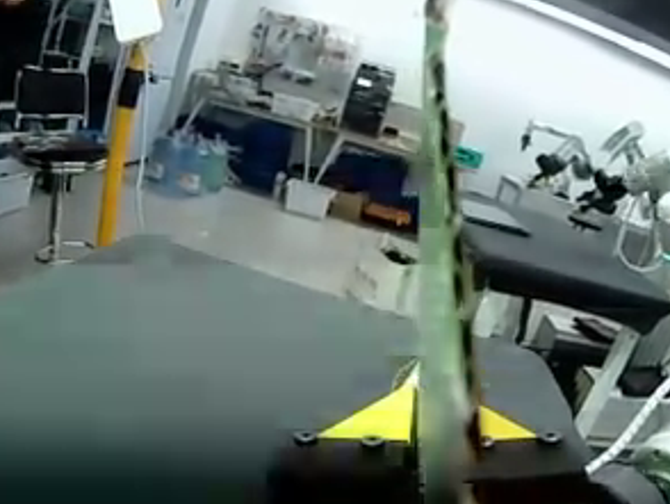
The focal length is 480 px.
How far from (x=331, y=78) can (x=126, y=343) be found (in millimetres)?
4486

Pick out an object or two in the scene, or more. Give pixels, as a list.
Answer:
- cardboard [450,135]

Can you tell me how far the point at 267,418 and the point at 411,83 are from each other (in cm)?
447.8

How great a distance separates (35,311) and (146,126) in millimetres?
4049

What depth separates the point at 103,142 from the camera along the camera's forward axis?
1585 mm

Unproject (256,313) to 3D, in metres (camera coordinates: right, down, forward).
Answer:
(-0.102, 0.078, 0.608)

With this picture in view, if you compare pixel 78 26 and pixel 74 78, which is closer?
pixel 74 78

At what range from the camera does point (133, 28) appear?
0.755 metres

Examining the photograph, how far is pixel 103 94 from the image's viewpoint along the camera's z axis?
3427 millimetres

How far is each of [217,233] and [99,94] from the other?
1.632m

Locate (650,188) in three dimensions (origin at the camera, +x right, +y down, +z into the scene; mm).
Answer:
(950, -186, 1226)

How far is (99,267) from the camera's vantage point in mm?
594

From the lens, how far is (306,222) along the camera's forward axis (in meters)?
3.891

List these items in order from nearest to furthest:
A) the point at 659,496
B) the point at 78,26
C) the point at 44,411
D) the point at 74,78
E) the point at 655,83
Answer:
the point at 659,496
the point at 44,411
the point at 74,78
the point at 78,26
the point at 655,83

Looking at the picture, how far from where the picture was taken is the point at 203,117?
4.388 m

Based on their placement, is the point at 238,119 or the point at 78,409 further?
the point at 238,119

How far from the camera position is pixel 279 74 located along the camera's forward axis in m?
4.616

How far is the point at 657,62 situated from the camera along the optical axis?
3.998m
